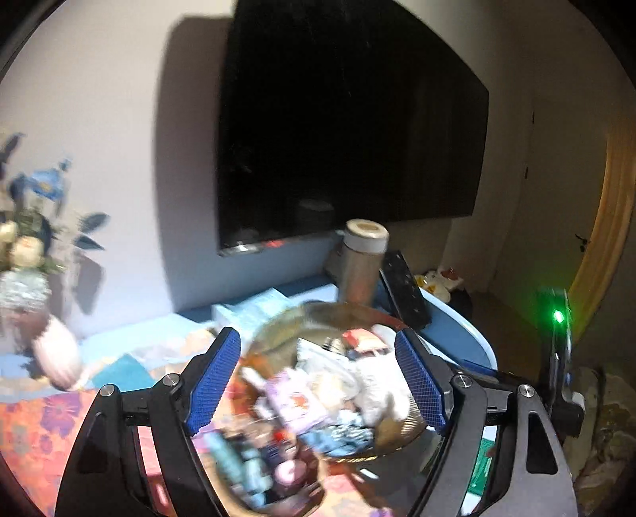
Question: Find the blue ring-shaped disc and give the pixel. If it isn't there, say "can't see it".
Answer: can't see it

Question: Which of these two is further from the camera: the lilac pouch, pixel (417, 78)? If it isn't there, say "can't see it".
Answer: Pixel (417, 78) is further away.

